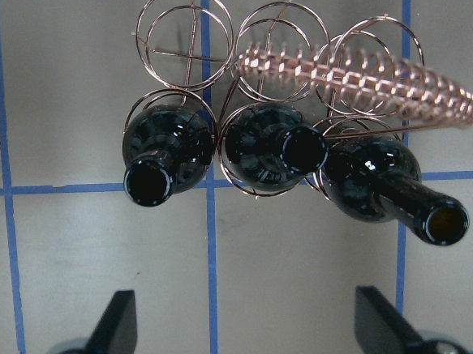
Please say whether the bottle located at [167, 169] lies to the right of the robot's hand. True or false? false
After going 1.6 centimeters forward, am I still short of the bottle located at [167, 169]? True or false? true
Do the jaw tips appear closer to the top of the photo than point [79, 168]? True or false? false
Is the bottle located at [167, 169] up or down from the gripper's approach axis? up
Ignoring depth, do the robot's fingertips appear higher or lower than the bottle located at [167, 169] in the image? lower
